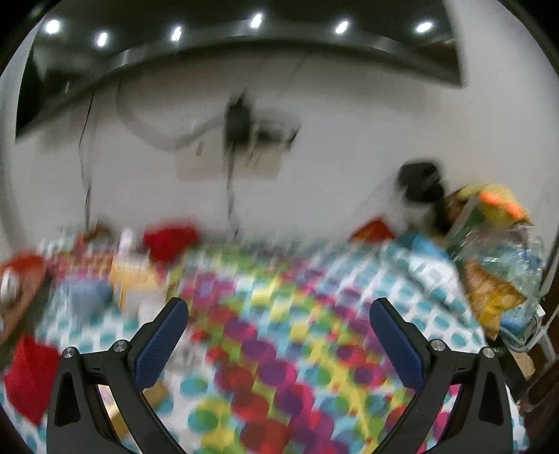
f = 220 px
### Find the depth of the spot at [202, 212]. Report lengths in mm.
360

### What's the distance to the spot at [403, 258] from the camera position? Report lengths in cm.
28

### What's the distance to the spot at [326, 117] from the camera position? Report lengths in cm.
29

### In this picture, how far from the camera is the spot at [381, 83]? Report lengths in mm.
256

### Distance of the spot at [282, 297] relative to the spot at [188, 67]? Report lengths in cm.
38

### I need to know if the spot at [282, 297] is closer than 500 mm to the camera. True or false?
True

